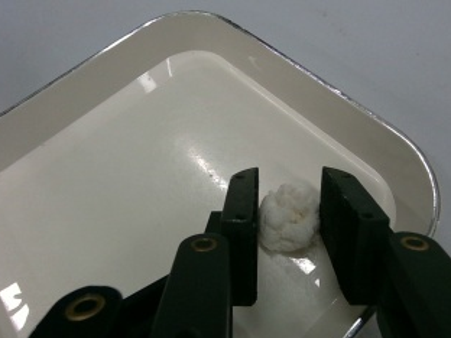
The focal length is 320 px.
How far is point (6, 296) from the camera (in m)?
0.110
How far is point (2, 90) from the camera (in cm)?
16.4
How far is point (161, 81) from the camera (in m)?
0.154
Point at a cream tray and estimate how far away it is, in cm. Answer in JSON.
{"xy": [51, 136], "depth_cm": 14.3}
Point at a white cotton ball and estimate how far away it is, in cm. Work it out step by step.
Pixel: (289, 217)
Edge pixels: (289, 182), (289, 253)
Size in the image = 253 - 182 = 71 px
Actual size: about 2.1 cm
Distance from the camera = focal length * actual size / size in the image = 320 * 2.1 / 71 = 9.5 cm
